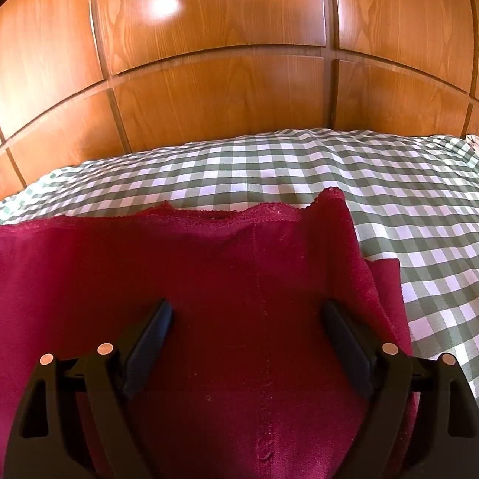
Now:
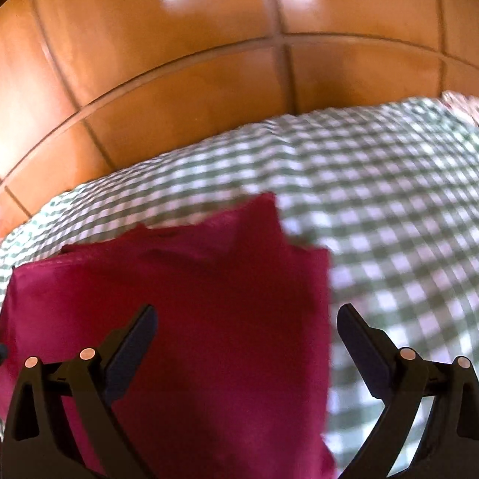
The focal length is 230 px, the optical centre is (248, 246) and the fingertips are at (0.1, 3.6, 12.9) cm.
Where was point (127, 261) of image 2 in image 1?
[144, 241]
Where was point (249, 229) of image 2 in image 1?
[317, 225]
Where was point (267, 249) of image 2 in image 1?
[342, 251]
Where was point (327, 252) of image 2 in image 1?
[399, 265]
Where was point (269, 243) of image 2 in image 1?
[342, 245]
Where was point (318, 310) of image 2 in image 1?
[395, 323]
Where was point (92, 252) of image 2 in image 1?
[98, 225]
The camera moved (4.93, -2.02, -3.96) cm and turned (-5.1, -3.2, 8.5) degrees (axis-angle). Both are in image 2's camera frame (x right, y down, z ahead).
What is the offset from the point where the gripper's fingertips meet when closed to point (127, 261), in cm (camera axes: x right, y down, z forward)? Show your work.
Match in image 1: (144, 241)
Lens distortion: too large to triangulate
Depth by eye ≈ 18.7 cm
Right of the camera ≈ -10.9 cm
Down from the camera ≈ 1.4 cm
From the fingertips = (right, down, depth) − fingertips = (-10.9, 1.4, 18.7) − (0.1, 3.6, 12.9) = (-11.0, -2.2, 5.8) cm
Is that point where the fingertips would close? no
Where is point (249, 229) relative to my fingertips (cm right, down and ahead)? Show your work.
Match in image 1: (317, 225)
Lens distortion: small
Without the rotation = (317, 225) rotated by (5.1, 3.2, -8.5) degrees = (327, 192)
Parallax in x = 327 − 249 = 78 px
Pixels from centre = 327 − 248 = 79 px
Depth = (focal length × move right − pixels from centre × move ahead) ÷ parallax = (230 × 4.93 − 79 × (-3.96)) ÷ 78 = (1133.9 − (-312.84)) ÷ 78 = 1446.74 ÷ 78 = 18.5 cm
Right of the camera = (x − centre x) × depth ÷ focal length = (249 − 248) × 18.5 ÷ 230 = 0.1 cm
Down from the camera = (y − centre y) × depth ÷ focal length = (229 − 246) × 18.5 ÷ 230 = -1.4 cm
From the fingertips = (right, down, depth) − fingertips = (0.1, -1.4, 18.5) − (0.1, 3.6, 12.9) = (0.0, -5.0, 5.6) cm
Is that point where the fingertips would close? no
